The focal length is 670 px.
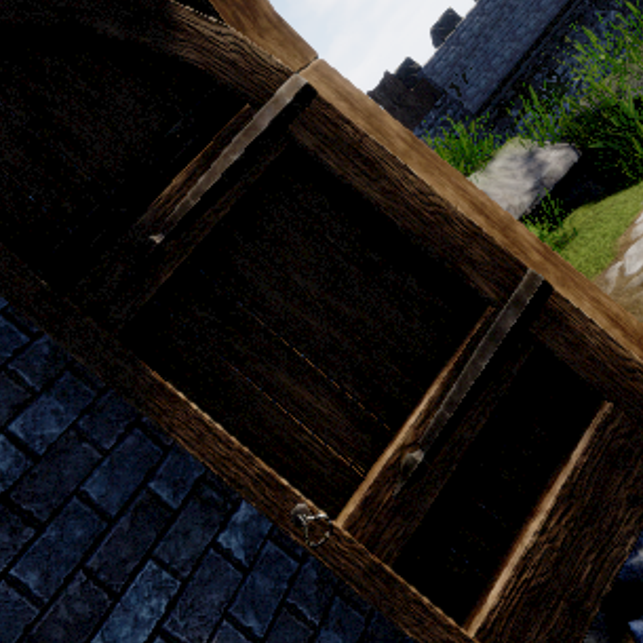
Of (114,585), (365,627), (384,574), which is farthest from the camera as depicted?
(365,627)

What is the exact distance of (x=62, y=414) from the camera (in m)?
2.81

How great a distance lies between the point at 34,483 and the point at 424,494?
1465mm

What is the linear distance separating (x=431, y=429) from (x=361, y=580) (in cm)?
55

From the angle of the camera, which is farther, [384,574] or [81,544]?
[81,544]

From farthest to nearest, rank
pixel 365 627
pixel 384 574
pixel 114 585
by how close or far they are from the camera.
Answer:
1. pixel 365 627
2. pixel 114 585
3. pixel 384 574

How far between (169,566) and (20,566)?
1.82ft

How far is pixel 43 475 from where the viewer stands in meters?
2.66

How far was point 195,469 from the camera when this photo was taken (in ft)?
9.82

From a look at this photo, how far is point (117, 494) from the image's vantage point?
2.77 m

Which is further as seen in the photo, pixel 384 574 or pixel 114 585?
pixel 114 585

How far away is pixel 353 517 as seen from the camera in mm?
2384

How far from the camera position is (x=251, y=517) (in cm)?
302

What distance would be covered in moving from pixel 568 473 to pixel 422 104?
23847 mm

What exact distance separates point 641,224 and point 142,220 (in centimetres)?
371

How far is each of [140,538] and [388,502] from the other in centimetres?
102

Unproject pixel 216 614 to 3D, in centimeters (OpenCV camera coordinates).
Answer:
(-42, 111, 275)

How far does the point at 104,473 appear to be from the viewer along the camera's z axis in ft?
9.13

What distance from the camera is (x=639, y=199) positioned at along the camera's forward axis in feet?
18.1

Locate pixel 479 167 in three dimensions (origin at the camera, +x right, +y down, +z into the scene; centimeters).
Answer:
(170, -170, 723)

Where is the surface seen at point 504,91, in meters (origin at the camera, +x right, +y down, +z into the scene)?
(6.74, -8.59, 24.36)

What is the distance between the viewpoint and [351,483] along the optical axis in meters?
2.46

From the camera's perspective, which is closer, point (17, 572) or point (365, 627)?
point (17, 572)
